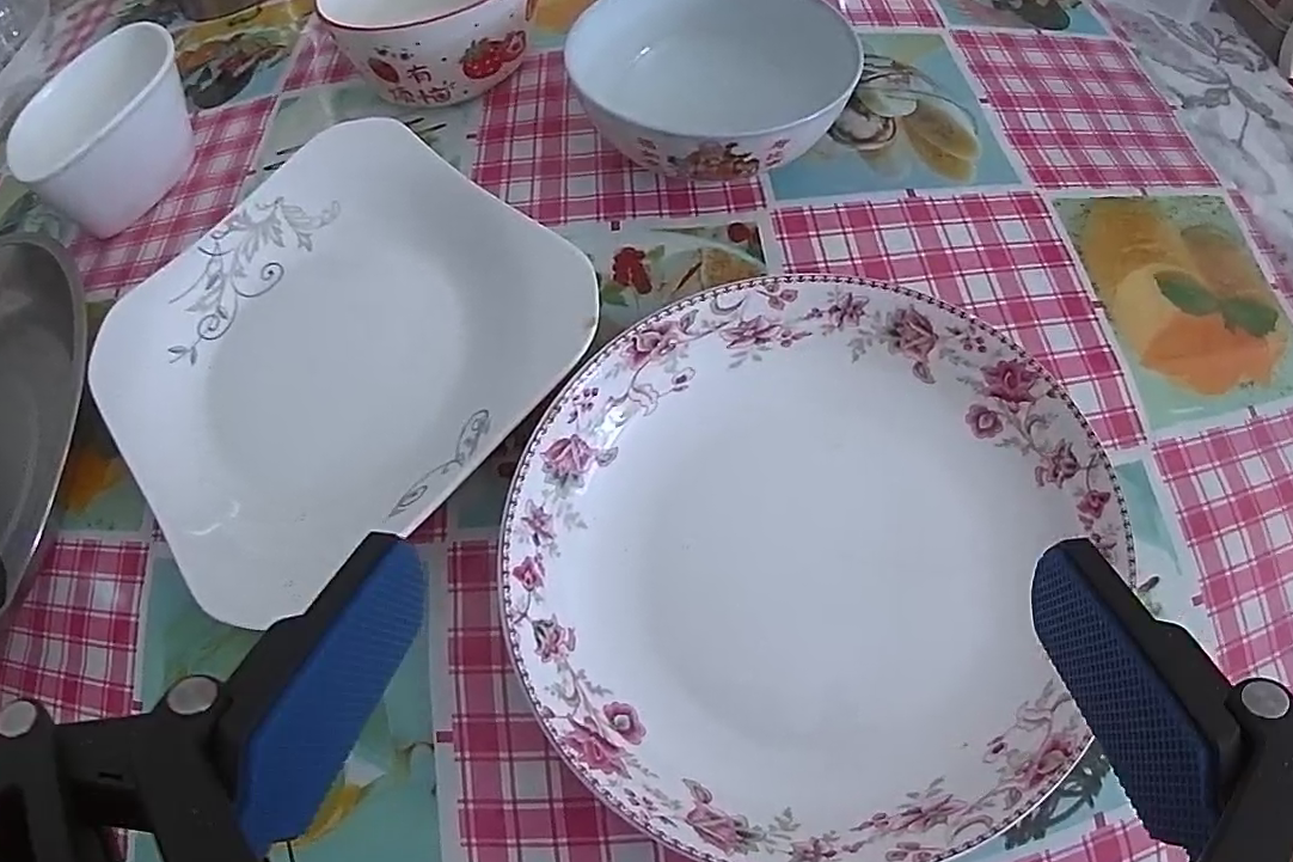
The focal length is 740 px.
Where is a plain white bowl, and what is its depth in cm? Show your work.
Pixel: (711, 77)
Edge pixels: (568, 75), (859, 75)
Size in the image = 859 - 568 = 291 px
Physical size ~ 11.2 cm
Distance from the camera = focal length * physical size / size in the image = 740 * 11.2 / 291 = 28.5 cm
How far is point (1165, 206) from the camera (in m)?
0.309
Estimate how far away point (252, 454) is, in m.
0.219
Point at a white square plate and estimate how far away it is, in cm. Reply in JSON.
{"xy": [313, 374], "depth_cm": 23.8}
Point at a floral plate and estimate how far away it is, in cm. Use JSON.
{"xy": [778, 525], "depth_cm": 21.8}
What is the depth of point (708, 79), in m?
0.298
